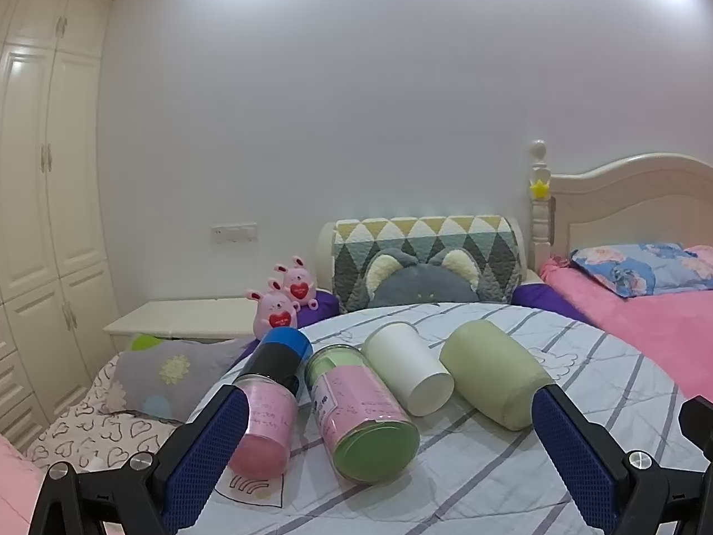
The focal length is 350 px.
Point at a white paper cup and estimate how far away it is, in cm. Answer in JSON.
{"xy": [407, 371], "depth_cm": 31.7}
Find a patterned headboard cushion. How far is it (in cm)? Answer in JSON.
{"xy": [429, 251], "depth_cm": 118.0}
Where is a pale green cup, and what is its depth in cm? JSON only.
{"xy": [494, 374], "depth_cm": 28.7}
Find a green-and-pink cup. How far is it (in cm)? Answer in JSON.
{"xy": [360, 418], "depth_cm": 22.7}
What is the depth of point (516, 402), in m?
0.264
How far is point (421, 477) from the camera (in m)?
0.239
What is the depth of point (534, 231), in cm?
130.3
